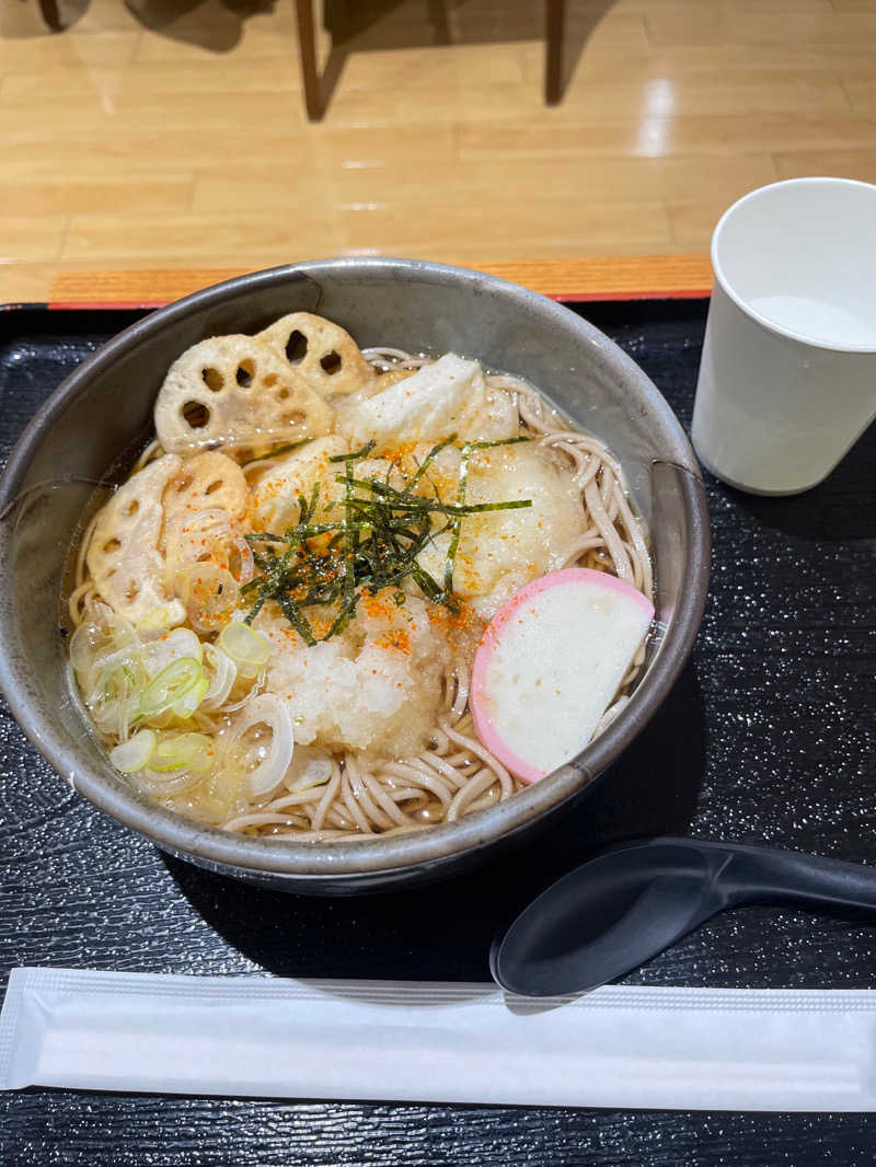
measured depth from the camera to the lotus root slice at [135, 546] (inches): 14.1
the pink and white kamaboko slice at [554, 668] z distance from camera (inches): 13.0
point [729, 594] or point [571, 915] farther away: point [729, 594]
